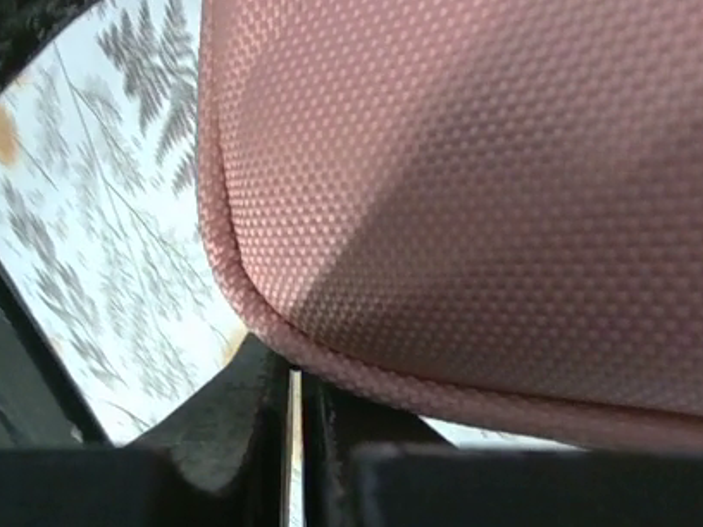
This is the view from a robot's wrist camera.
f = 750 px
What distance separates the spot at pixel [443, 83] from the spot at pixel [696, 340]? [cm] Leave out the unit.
4.6
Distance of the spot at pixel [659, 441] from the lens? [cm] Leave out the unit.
9.6
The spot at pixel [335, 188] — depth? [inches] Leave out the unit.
4.3
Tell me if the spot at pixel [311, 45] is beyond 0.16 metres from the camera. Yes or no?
No
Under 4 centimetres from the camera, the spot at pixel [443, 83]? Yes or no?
No
